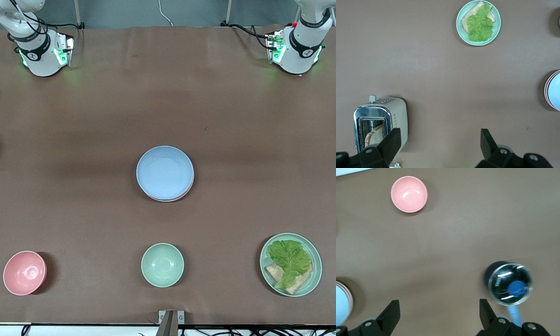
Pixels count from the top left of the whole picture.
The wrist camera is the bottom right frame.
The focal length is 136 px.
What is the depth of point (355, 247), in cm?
57.3
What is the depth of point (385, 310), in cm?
12.4
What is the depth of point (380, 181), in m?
0.55
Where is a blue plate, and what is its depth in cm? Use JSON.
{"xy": [341, 309], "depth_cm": 54.3}
